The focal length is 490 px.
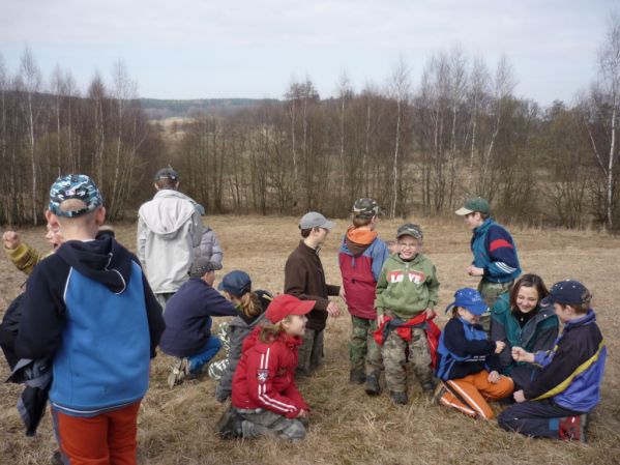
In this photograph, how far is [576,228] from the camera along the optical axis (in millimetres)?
21301

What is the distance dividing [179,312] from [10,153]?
2112 cm

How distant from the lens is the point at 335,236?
1834cm

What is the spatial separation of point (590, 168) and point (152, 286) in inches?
910

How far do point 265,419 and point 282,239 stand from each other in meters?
14.7

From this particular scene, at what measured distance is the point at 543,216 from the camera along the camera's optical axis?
24144 millimetres

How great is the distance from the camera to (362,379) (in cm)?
479

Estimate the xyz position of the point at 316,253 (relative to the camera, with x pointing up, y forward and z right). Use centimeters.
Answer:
(-20, 482, 6)

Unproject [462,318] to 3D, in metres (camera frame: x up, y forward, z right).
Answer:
(-0.73, 4.19, 1.30)

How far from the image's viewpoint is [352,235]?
185 inches

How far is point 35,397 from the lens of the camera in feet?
8.09

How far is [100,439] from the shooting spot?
7.69ft

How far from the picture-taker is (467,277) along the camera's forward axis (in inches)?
407

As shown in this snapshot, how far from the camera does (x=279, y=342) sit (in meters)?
3.76

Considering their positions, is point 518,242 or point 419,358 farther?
point 518,242

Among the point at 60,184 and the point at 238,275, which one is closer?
the point at 60,184

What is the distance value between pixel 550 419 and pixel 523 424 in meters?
0.20

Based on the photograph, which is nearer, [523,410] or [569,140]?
[523,410]

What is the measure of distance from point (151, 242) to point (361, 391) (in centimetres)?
256

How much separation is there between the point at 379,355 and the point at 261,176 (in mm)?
25463

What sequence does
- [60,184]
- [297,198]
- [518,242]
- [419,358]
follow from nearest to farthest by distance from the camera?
[60,184] → [419,358] → [518,242] → [297,198]

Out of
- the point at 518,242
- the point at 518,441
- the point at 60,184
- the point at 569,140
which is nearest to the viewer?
the point at 60,184

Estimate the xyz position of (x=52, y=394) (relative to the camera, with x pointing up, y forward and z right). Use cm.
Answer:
(-75, 230, -120)
